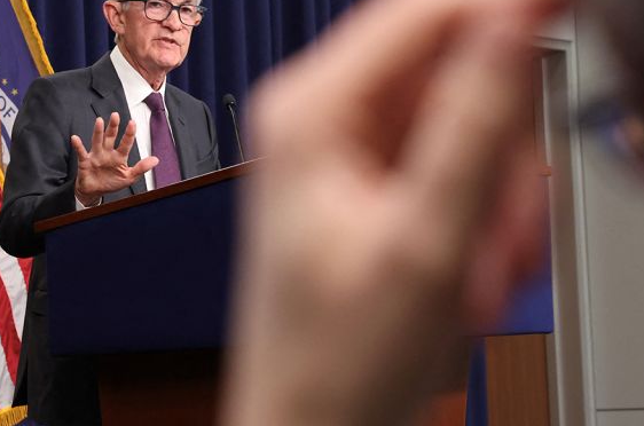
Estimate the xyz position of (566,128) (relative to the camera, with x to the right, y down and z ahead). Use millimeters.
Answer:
(94, -32, 585)

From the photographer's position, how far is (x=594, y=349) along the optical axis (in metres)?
7.76

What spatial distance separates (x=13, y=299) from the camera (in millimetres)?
5020

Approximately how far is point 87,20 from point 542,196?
5.37 meters

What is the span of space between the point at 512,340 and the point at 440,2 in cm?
692

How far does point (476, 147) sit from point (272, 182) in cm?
7

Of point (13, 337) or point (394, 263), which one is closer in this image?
point (394, 263)

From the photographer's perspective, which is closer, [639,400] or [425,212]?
[425,212]

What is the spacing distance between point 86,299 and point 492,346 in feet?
15.0

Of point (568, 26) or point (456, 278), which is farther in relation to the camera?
point (568, 26)

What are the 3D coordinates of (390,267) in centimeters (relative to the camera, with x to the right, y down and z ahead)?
(2, 2, 45)

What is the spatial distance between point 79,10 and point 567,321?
3.27 m

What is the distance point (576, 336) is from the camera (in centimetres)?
771

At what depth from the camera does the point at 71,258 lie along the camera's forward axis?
278cm

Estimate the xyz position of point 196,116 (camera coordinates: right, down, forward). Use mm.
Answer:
(-321, -250, 3987)

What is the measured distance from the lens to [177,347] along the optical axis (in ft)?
8.44

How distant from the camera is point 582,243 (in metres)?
7.79

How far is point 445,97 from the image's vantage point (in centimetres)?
46

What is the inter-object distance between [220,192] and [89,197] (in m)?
0.76

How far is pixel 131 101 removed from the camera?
391 centimetres

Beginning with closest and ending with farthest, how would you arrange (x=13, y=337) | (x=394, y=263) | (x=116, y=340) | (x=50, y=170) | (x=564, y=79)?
(x=394, y=263), (x=116, y=340), (x=50, y=170), (x=13, y=337), (x=564, y=79)

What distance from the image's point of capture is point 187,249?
101 inches

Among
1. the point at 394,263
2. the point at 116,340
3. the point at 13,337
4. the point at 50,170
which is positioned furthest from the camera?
the point at 13,337
